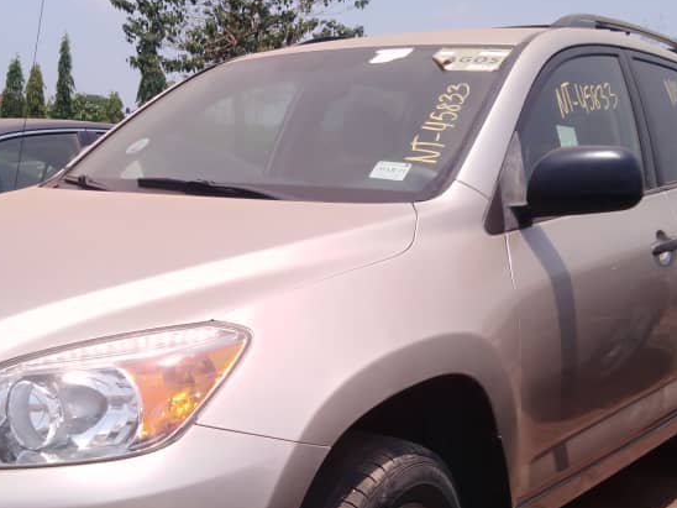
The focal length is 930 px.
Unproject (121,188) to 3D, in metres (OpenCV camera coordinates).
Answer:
(-0.65, -0.20, 2.77)

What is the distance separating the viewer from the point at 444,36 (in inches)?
119

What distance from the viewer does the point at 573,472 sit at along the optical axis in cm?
268

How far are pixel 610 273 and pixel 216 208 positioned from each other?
45.7 inches

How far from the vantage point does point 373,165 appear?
2511mm

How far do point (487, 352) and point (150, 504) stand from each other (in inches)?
37.9

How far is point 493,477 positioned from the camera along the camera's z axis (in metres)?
2.33

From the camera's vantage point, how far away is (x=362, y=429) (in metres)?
2.01

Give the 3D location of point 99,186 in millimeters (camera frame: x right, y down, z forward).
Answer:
(-742, -211, 2855)

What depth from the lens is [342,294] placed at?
6.25 feet

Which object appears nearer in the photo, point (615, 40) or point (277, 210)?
point (277, 210)

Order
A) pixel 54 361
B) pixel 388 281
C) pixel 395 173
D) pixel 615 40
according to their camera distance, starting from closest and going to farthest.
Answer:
1. pixel 54 361
2. pixel 388 281
3. pixel 395 173
4. pixel 615 40

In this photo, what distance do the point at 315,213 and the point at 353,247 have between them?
238mm

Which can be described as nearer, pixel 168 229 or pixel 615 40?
pixel 168 229

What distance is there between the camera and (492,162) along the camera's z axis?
2447 millimetres

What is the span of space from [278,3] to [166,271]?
64.3 ft

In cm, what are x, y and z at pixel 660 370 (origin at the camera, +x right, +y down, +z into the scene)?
(104, 38, 307)

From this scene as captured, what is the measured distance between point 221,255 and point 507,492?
976 mm

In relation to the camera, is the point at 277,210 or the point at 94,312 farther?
the point at 277,210

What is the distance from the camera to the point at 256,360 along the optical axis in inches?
66.4

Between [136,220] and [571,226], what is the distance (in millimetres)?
1204

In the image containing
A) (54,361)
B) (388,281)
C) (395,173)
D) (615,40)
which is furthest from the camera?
(615,40)

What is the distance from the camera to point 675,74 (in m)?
3.76
